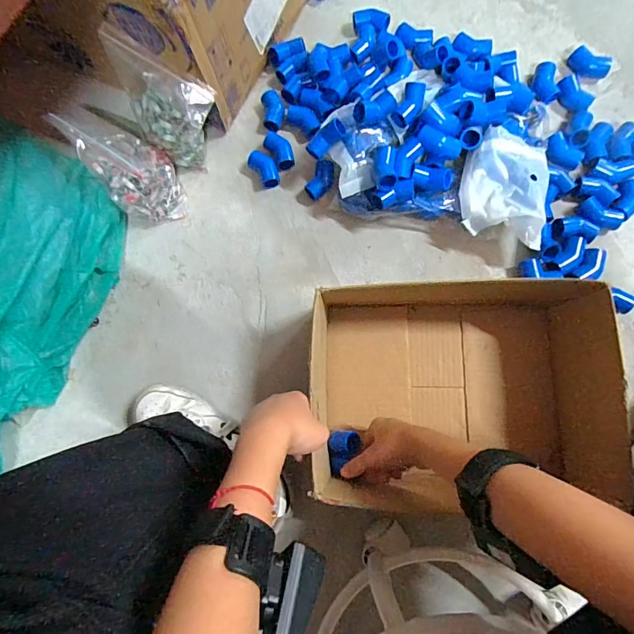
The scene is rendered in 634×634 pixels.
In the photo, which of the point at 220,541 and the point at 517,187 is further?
the point at 517,187

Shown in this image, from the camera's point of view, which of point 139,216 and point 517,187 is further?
point 139,216

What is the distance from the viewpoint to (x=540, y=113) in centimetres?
53.8

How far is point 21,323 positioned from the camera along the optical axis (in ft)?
1.643

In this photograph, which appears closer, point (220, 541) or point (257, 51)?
point (220, 541)

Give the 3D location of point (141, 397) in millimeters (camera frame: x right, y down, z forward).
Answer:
(-220, 101, 528)

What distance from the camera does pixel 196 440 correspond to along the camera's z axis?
0.405 meters

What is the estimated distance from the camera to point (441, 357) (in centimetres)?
54.3

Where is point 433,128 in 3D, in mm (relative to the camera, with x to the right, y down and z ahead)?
(143, -231, 514)

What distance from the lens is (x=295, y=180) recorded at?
594 mm

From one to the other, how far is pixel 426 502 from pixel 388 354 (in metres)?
0.184

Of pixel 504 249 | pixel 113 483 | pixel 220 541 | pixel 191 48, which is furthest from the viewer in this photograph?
pixel 504 249

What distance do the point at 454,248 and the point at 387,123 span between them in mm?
185

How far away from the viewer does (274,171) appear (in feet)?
1.907

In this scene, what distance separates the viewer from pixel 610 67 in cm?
57.6

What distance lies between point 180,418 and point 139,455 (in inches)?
2.07

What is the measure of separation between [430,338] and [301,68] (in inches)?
16.37

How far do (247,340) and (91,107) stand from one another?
0.412m

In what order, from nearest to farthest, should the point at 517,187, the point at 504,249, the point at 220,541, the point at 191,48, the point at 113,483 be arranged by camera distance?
1. the point at 220,541
2. the point at 113,483
3. the point at 191,48
4. the point at 517,187
5. the point at 504,249

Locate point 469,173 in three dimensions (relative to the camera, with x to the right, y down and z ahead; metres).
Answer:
(0.190, -0.179, 0.523)

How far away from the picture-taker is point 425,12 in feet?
2.016

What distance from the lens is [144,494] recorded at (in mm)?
359

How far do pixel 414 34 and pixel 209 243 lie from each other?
414mm
